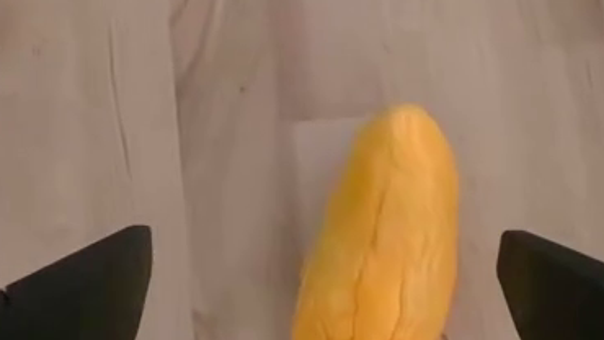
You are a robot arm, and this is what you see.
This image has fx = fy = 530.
Prompt: How far off is the yellow-orange fruit @ 376,267 from point 408,62? No need to be exact. Don't use digits.
Response: Ten centimetres

Prompt: What's the camera's distance to the yellow-orange fruit @ 376,267? No need to be exact. Don't use digits.
Response: Seventeen centimetres

Prompt: So how far is point 490,113 from point 216,198? No need to be exact. Don't use digits.
Response: Twelve centimetres

